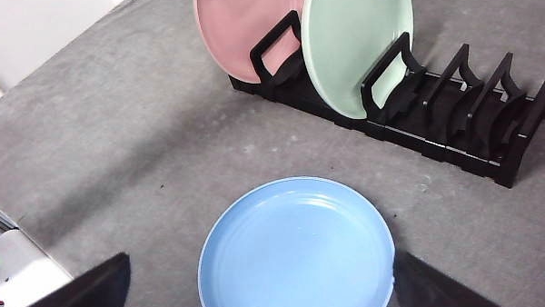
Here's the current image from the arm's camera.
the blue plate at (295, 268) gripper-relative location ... Right by 1.4 inches, down by 7.0 inches, forward by 9.9 inches
